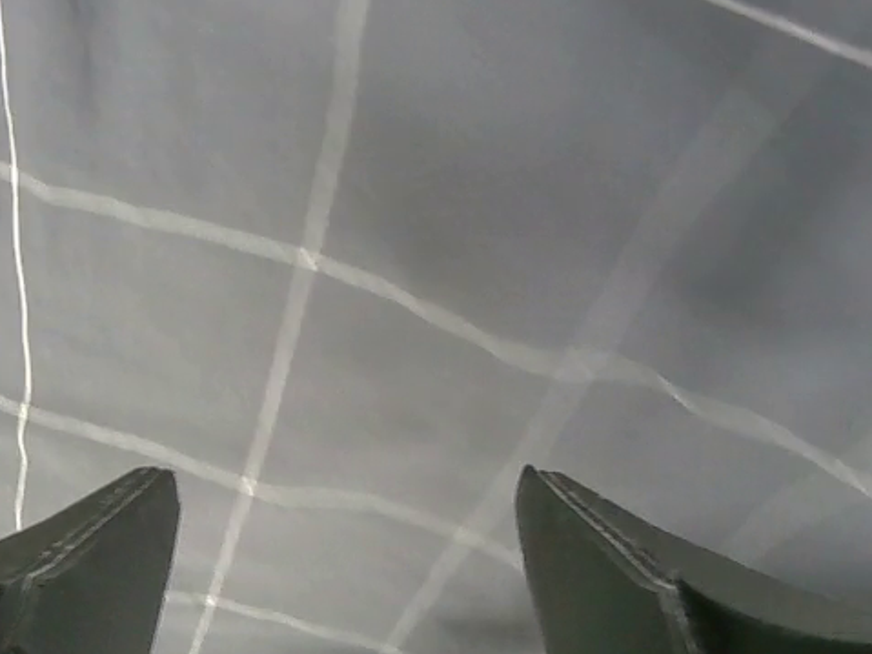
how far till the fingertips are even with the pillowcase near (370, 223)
7.7 centimeters

